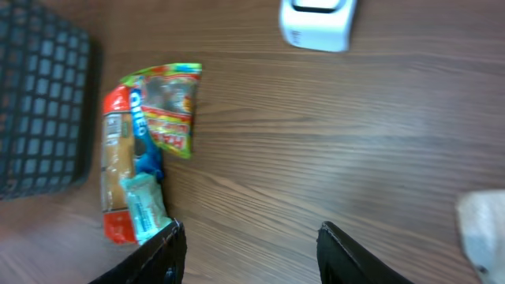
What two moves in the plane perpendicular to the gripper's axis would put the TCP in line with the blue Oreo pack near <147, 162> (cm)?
left by 18.4; down by 15.1

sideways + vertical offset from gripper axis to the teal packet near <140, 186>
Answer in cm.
left by 18.7; down by 17.9

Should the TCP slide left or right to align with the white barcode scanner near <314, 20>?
right

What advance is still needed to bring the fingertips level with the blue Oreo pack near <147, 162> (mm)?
323

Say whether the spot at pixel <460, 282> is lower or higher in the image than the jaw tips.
lower

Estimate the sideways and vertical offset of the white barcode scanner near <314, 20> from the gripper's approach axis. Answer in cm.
right by 7.9; up by 7.6

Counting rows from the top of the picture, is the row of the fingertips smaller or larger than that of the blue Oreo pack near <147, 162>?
larger

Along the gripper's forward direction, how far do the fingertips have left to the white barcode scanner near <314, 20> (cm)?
28.7

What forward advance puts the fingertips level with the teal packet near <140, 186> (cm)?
28.8

